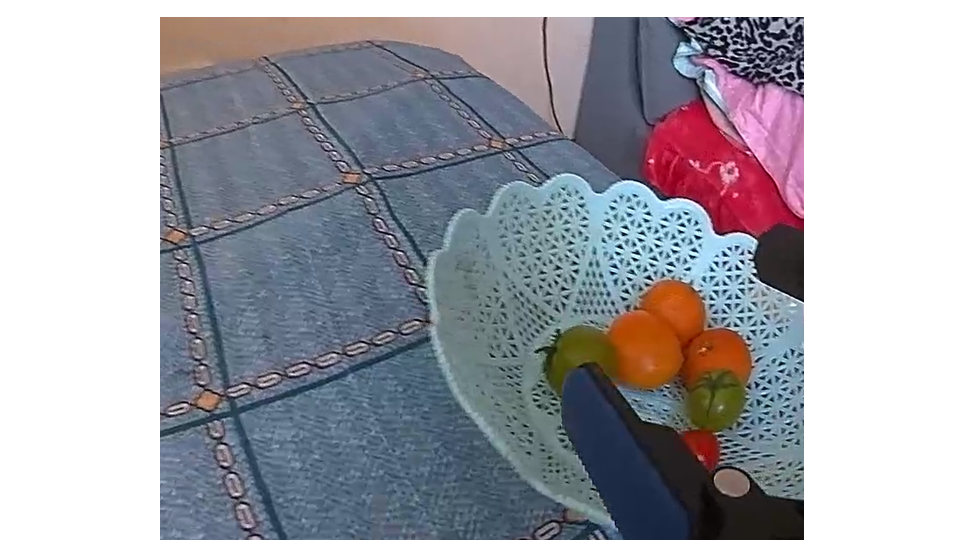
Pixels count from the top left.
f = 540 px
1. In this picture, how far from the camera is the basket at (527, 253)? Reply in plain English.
About 29.2 cm.
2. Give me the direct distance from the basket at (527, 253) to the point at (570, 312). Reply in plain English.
Roughly 4.2 cm in a straight line.
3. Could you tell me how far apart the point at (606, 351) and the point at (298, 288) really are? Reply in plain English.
My estimate is 16.8 cm.
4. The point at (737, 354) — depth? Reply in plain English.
The depth is 24.8 cm.
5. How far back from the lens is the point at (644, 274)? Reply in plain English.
The camera is 31.2 cm from the point at (644, 274).
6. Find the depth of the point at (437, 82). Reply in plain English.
Around 48.2 cm.
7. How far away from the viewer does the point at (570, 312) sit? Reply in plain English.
It's roughly 29.8 cm from the lens.
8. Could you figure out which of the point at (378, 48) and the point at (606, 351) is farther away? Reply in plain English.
The point at (378, 48), it's more distant.
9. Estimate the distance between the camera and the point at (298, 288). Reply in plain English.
Depth: 28.8 cm.
